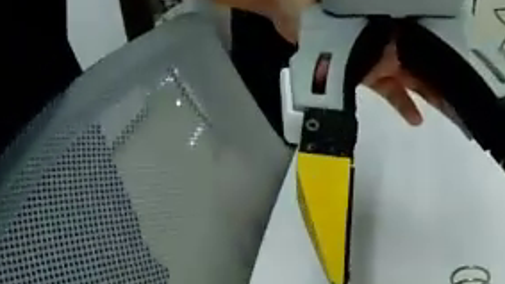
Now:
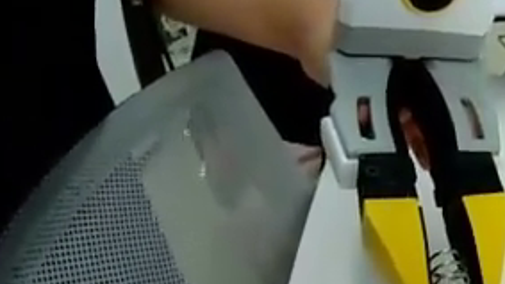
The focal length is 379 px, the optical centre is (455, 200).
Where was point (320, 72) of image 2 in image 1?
[292, 31]
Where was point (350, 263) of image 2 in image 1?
hidden
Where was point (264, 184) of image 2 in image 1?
[239, 153]
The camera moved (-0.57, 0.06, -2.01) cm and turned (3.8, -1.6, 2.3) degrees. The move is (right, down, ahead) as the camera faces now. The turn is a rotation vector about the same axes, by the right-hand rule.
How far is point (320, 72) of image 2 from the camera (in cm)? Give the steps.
Same point in image 1: (292, 31)
Lens distortion: too large to triangulate
Depth by eye ≈ 21.5 cm
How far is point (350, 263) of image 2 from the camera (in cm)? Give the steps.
Same point in image 1: hidden, so can't triangulate
Depth by eye ≈ 29.0 cm
